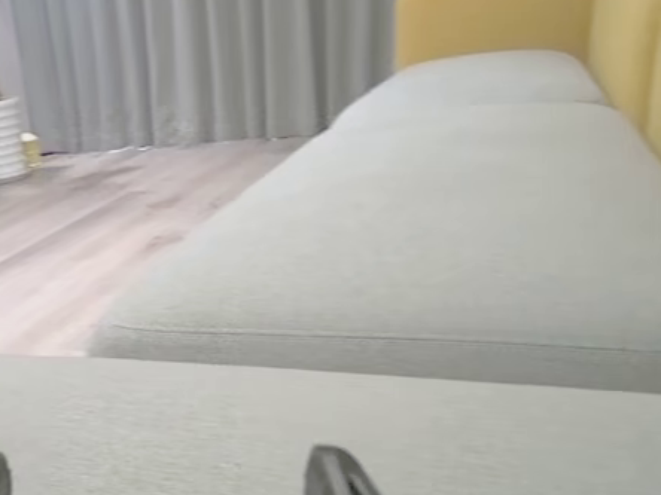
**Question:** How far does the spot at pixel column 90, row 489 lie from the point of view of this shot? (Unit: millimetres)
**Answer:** 305 mm

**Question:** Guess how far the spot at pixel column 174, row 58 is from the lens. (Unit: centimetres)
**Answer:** 396.6 cm

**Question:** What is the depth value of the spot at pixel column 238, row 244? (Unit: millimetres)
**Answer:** 761 mm

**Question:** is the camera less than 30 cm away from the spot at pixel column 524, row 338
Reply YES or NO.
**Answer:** NO

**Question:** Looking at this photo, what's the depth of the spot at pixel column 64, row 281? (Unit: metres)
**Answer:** 1.876 m

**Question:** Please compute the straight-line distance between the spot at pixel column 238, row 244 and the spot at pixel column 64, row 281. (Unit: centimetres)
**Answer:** 126.7 cm

